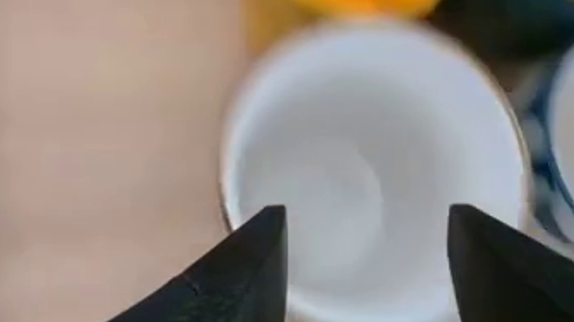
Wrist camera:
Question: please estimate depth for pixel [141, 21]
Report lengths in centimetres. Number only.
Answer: 28.1

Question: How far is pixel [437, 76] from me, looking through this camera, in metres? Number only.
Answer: 0.168

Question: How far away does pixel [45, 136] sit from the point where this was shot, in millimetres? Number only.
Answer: 266

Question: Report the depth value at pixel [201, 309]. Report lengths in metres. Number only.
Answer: 0.066

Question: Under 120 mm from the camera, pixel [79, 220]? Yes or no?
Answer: No.

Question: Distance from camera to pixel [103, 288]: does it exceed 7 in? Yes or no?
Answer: Yes.

